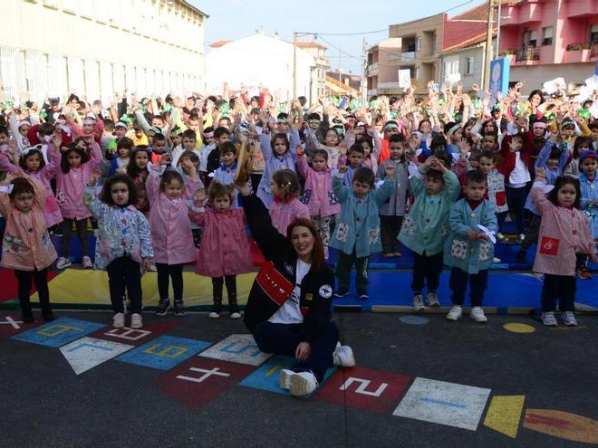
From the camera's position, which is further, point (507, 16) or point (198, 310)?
point (507, 16)

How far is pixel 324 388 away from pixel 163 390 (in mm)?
1191

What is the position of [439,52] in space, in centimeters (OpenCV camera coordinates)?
(1308, -1591, 5662)

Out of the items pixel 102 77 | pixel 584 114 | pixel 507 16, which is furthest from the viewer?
pixel 507 16

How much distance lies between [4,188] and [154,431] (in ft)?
11.0

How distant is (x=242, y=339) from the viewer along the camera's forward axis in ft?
18.1

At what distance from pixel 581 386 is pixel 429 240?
7.00 feet

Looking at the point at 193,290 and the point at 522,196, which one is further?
the point at 522,196

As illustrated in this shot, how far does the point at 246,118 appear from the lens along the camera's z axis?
1356 centimetres

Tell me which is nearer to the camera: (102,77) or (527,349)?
(527,349)

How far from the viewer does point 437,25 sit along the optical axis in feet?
189

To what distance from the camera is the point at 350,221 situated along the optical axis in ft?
21.5

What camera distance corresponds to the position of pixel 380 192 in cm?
683

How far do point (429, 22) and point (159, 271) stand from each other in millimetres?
58176

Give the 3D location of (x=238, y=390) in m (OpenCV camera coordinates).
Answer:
(-0.44, 1.23, 4.47)

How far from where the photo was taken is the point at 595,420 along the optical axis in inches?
160

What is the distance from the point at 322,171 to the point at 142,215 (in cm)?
271

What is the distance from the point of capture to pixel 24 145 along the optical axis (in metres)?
10.3

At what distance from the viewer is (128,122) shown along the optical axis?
12679 millimetres

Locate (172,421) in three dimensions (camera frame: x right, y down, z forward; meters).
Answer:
(-0.84, 1.31, 4.02)

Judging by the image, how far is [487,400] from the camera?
4.33 m

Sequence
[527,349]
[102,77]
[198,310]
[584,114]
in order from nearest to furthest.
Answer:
[527,349] < [198,310] < [584,114] < [102,77]

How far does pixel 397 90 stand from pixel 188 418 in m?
66.9
